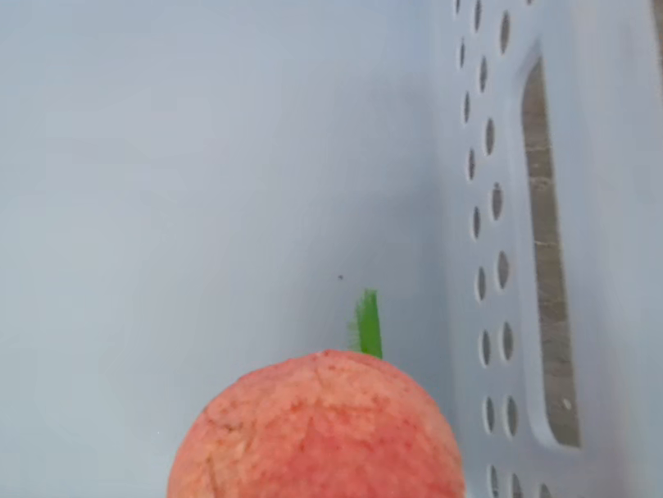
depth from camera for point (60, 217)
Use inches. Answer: about 6.6 inches
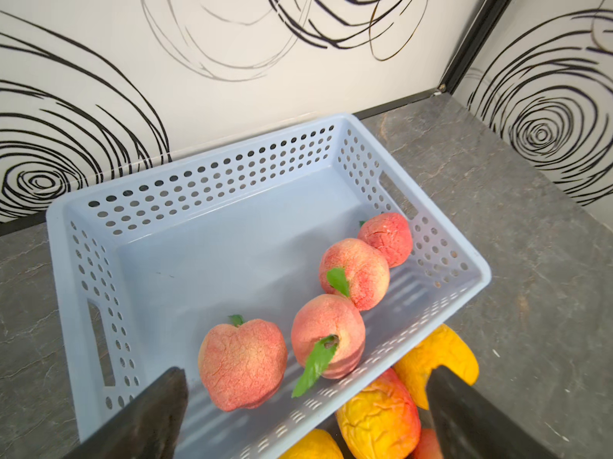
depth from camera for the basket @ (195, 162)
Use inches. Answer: about 10.8 inches
